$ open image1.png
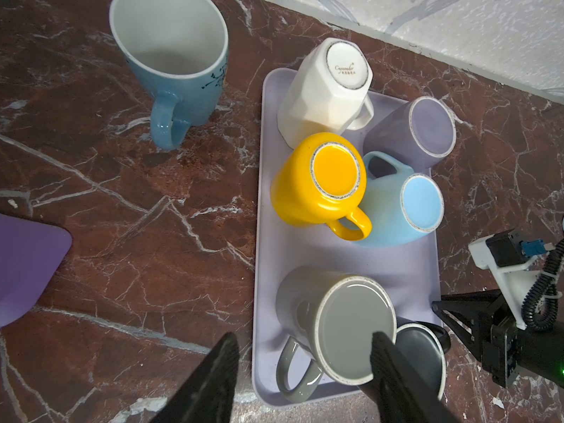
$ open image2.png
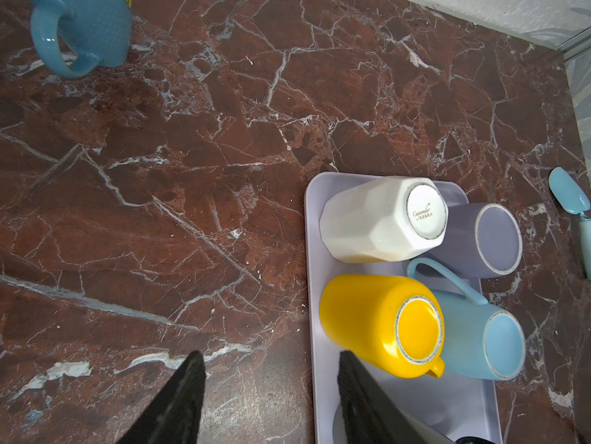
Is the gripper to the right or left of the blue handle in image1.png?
right
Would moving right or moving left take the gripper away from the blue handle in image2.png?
left
